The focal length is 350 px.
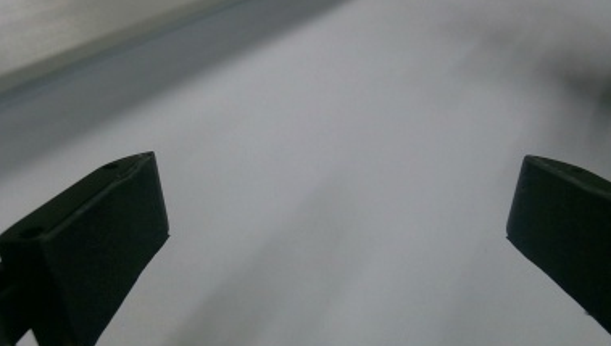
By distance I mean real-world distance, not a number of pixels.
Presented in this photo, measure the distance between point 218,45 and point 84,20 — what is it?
77mm

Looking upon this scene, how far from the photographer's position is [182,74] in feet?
0.70

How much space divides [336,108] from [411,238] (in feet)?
0.31

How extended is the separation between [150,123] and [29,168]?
0.186 ft

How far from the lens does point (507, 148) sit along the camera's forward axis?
0.756 ft

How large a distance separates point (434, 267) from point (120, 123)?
6.96 inches

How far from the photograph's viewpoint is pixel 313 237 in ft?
0.55

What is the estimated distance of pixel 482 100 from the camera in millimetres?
256

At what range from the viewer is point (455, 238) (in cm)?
18.2

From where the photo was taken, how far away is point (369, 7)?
299 millimetres

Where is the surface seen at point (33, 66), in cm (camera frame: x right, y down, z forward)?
(-13.9, -5.4, 17.9)

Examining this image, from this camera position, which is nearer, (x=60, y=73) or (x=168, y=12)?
(x=60, y=73)

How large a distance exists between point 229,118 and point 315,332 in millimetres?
122

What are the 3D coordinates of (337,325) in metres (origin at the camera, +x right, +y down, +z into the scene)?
(0.014, 0.064, 0.146)

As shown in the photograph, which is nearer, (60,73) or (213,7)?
(60,73)

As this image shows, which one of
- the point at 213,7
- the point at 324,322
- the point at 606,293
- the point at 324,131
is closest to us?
the point at 606,293

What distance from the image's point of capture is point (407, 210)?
0.613ft

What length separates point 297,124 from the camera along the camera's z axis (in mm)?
207

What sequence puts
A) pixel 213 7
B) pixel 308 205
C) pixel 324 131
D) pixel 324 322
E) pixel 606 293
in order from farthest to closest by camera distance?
pixel 213 7, pixel 324 131, pixel 308 205, pixel 324 322, pixel 606 293

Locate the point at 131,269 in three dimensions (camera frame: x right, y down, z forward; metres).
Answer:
(-0.037, 0.021, 0.074)

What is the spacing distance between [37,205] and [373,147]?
168 millimetres

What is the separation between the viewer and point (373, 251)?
16.9 cm

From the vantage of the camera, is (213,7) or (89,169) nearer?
(89,169)
